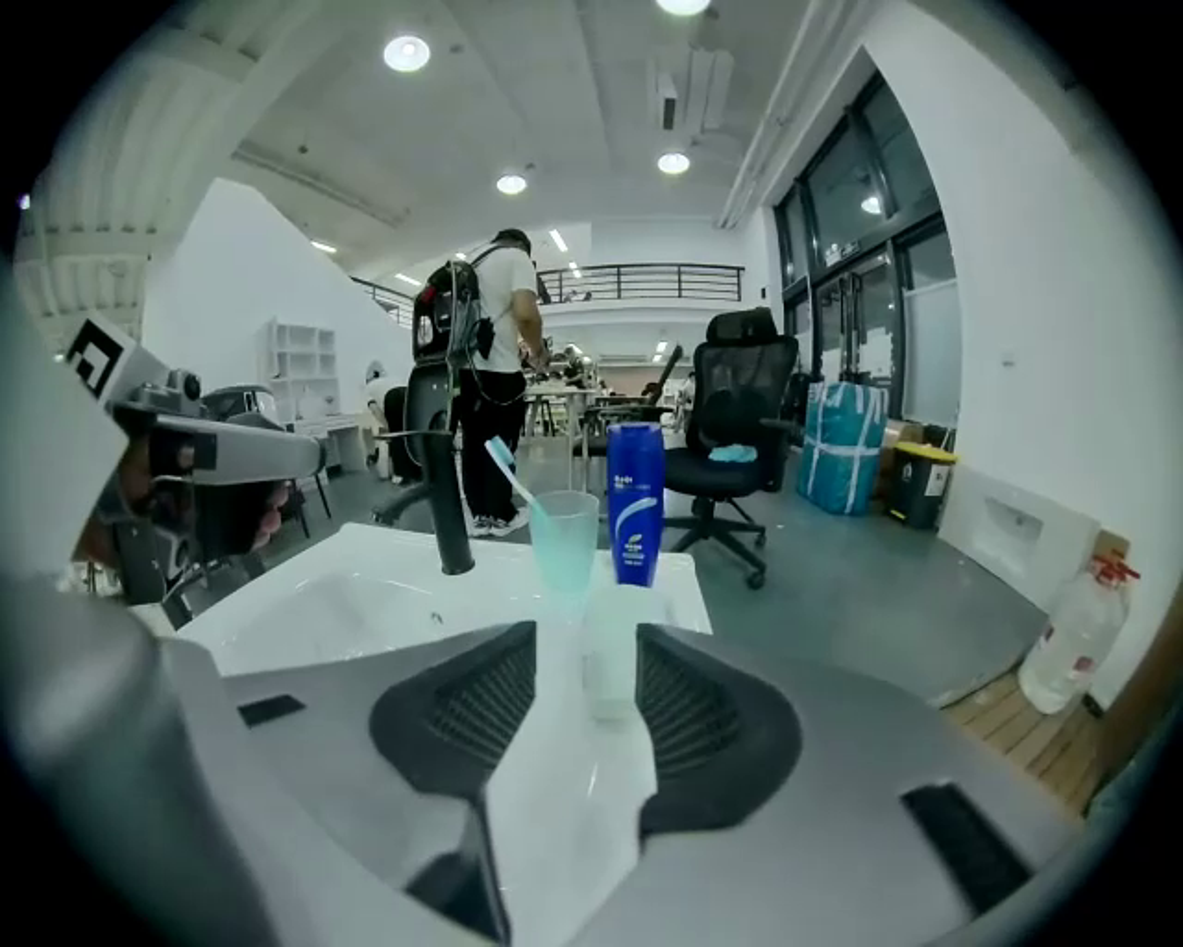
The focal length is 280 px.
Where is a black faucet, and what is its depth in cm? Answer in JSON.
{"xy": [444, 500], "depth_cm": 29.9}
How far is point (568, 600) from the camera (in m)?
0.29
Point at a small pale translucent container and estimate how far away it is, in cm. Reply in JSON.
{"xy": [610, 651], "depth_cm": 20.3}
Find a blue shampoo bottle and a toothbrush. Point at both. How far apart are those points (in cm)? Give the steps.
Blue shampoo bottle: at (634, 483), depth ≈ 25.3 cm
Toothbrush: at (503, 461), depth ≈ 27.6 cm
Difference across the image ≈ 13.1 cm
Depth difference = 27.6 − 25.3 = 2.3 cm
Total distance = √(difference across the image² + depth difference²) = √(13.1² + 2.3²) = 13.3 cm
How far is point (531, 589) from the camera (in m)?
0.31
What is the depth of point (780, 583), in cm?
100.4
